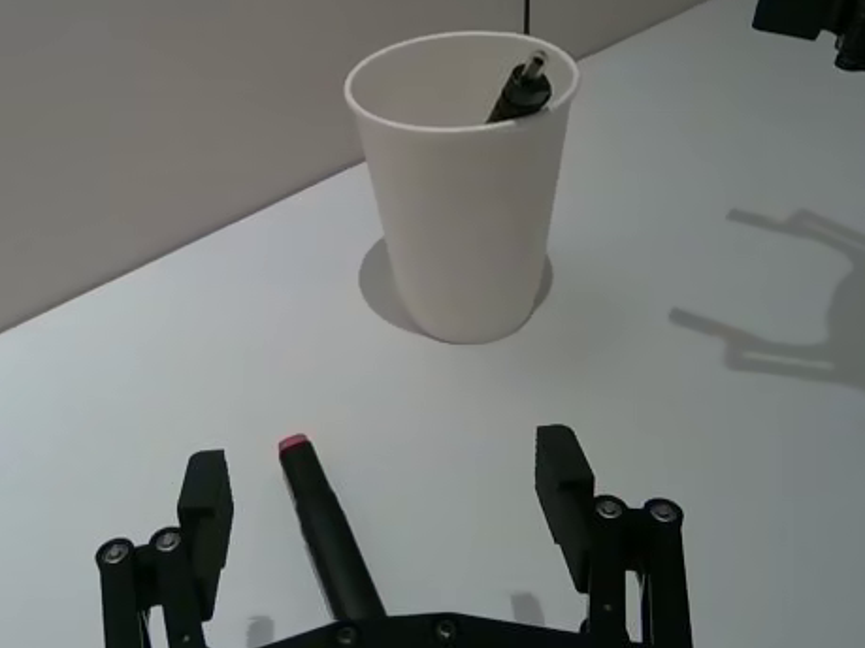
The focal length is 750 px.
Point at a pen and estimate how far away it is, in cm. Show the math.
Pixel: (528, 87)
Opposite edges: (514, 117), (545, 56)
Size in pixels = √((545 - 514)² + (117 - 56)²) = 68 px
True size ≈ 2.3 cm
Distance = focal length × true size / size in pixels = 750 × 2.3 / 68 = 25.4 cm
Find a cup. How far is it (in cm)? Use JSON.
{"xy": [466, 185], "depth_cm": 26.3}
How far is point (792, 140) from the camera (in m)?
0.432
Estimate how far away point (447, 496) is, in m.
0.255
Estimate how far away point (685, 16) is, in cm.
59.2
